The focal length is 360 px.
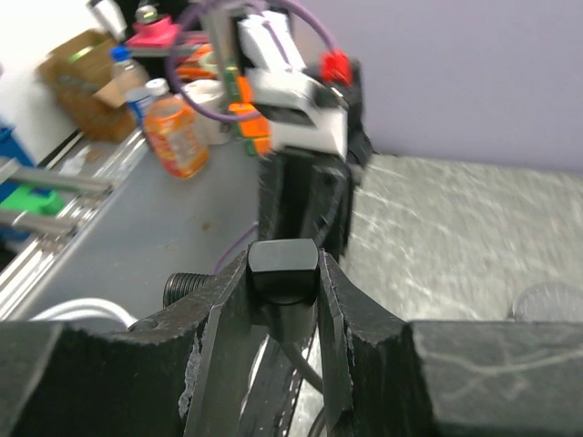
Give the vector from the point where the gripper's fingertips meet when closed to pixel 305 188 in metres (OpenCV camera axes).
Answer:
(0.011, -0.040, 0.135)

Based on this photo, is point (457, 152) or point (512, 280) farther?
point (457, 152)

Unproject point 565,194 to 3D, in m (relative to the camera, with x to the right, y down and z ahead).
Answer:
(0.500, -0.042, 0.663)

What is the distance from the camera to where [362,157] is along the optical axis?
1.137 feet

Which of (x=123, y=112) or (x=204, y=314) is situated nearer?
(x=204, y=314)

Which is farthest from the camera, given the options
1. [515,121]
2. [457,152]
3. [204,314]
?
[457,152]

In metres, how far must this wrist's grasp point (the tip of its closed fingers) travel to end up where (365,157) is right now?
0.23

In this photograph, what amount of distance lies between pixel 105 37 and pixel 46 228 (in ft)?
6.57

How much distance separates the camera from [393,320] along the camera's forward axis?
0.262 ft

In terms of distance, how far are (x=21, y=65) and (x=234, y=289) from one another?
2.57m

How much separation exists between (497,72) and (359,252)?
405 millimetres

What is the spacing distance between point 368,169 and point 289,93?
54.7 cm

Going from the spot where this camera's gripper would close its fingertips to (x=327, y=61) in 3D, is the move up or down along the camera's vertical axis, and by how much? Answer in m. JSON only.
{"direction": "up", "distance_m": 0.122}

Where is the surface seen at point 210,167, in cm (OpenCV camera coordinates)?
(-19.5, -10.8, 79.8)

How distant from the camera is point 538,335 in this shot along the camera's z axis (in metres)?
0.03

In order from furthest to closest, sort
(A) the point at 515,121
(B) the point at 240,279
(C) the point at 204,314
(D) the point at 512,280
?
(A) the point at 515,121, (D) the point at 512,280, (B) the point at 240,279, (C) the point at 204,314

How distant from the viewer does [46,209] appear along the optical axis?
2.464 ft

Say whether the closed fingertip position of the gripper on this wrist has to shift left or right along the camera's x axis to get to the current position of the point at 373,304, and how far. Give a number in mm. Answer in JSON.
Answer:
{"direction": "right", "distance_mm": 25}

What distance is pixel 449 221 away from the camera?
0.65 metres

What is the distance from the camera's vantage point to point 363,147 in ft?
1.16

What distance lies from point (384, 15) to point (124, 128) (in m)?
2.15

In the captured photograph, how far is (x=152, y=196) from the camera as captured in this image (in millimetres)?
758

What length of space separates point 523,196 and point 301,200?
56.8 centimetres

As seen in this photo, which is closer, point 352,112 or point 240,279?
point 240,279

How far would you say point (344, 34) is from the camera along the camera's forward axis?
2.152 ft

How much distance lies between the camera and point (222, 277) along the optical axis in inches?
4.47

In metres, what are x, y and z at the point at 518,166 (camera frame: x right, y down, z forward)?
(0.465, -0.107, 0.749)
